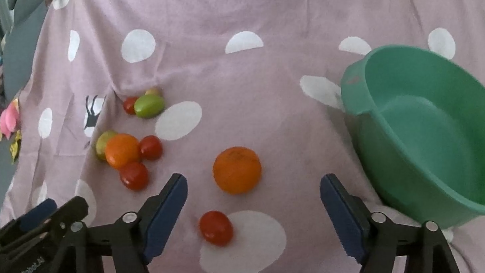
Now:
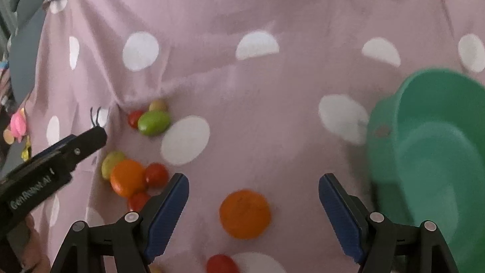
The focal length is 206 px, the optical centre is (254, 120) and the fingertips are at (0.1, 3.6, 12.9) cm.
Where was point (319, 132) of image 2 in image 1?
[301, 106]
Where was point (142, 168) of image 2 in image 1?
[137, 142]
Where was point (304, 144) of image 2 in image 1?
[288, 117]
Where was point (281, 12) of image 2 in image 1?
[266, 14]
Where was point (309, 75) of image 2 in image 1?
[291, 63]
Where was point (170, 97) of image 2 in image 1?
[164, 85]
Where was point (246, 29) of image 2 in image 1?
[235, 29]
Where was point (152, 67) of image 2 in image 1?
[148, 60]
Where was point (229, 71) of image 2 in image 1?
[219, 63]
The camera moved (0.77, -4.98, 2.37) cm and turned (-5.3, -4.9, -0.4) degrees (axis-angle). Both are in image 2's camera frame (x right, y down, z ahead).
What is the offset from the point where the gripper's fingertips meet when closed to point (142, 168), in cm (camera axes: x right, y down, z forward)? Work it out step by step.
Same point in image 1: (137, 142)
Lens distortion: too large to triangulate
Depth: about 19.8 cm
Right of the camera: about -12.4 cm
Down from the camera: about 5.3 cm
From the fingertips = (right, down, depth) - fingertips = (-12.4, 5.3, 19.8) - (0.1, 3.6, 12.9) = (-12.5, 1.7, 6.9) cm
Would the fingertips close on that exact spot? no
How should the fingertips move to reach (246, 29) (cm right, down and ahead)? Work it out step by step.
Same point in image 1: (235, 29)
Lens distortion: too large to triangulate
Depth: about 30.1 cm
Right of the camera: about -1.3 cm
Down from the camera: about -14.3 cm
From the fingertips = (right, down, depth) - fingertips = (-1.3, -14.3, 30.1) - (0.1, 3.6, 12.9) = (-1.4, -17.9, 17.2) cm
Would the fingertips close on that exact spot? no
